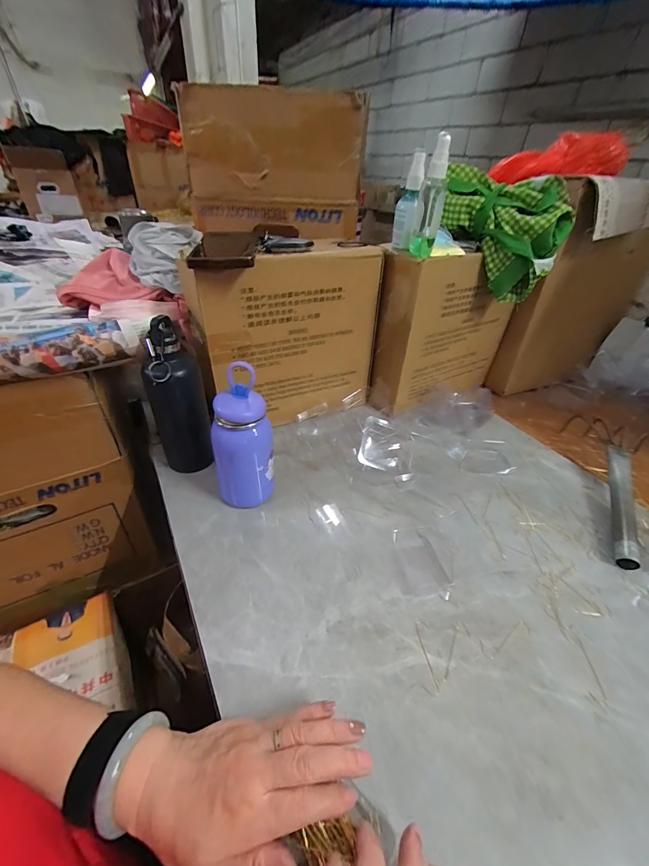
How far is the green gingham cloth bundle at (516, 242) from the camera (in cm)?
55.4
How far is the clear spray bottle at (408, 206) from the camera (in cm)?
50.2
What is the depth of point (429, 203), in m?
0.458
